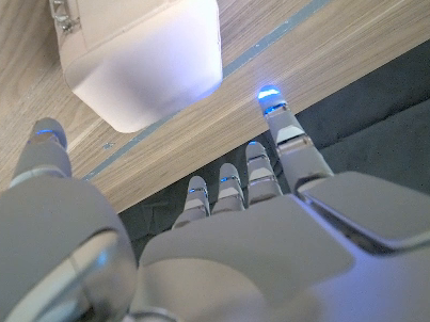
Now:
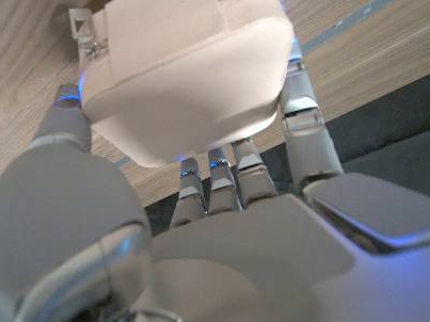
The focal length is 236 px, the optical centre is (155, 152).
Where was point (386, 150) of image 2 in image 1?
[392, 120]
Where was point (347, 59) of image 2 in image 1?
[340, 27]
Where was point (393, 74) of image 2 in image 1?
[392, 39]
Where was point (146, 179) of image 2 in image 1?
[151, 165]
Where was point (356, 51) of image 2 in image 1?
[349, 19]
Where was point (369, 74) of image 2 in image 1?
[367, 41]
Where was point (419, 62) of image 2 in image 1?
[419, 25]
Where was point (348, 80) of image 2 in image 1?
[345, 50]
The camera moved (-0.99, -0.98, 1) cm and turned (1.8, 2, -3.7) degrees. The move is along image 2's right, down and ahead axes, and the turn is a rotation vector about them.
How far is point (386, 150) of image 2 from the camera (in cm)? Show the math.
Same point in image 1: (392, 120)
Lens distortion: small
Without the rotation = (392, 120) rotated by (-1.8, -2, 3.7) degrees = (377, 143)
Disparity in x = 377 − 386 = -9 px, too small to triangulate
Estimated depth ≈ 44.4 cm
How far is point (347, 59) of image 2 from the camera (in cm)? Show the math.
Same point in image 1: (340, 27)
Lens distortion: small, but non-square pixels can throw off triangulation
Estimated depth ≈ 26.1 cm
